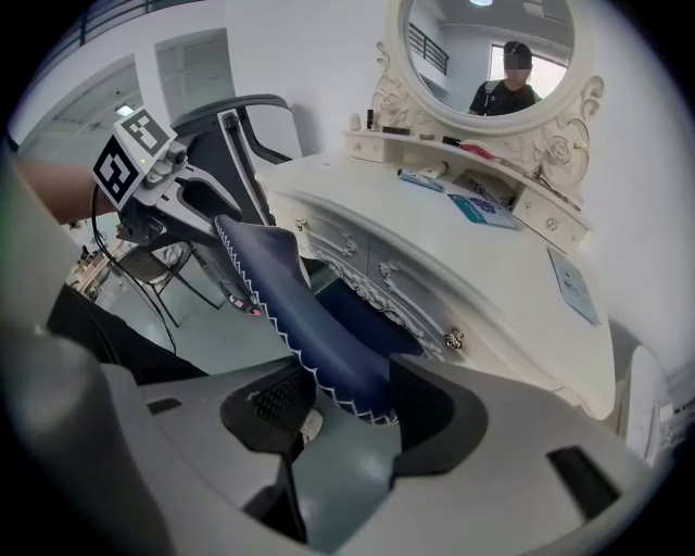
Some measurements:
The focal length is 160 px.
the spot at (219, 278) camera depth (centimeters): 76.6
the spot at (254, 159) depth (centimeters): 52.9
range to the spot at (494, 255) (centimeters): 18.7
